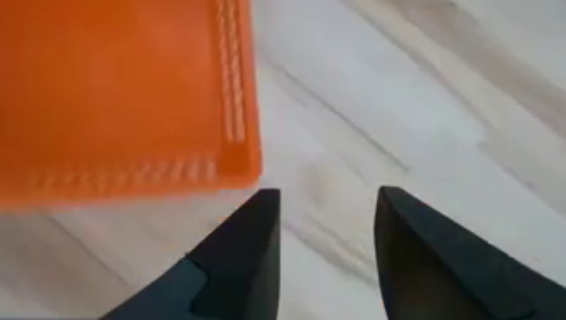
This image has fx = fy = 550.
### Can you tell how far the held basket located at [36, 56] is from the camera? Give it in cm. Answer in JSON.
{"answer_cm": 30.6}

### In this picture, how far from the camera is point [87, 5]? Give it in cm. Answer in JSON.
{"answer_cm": 31.3}

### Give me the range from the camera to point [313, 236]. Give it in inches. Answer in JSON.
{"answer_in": 12.2}

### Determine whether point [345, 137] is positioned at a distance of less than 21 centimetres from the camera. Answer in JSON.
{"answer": false}

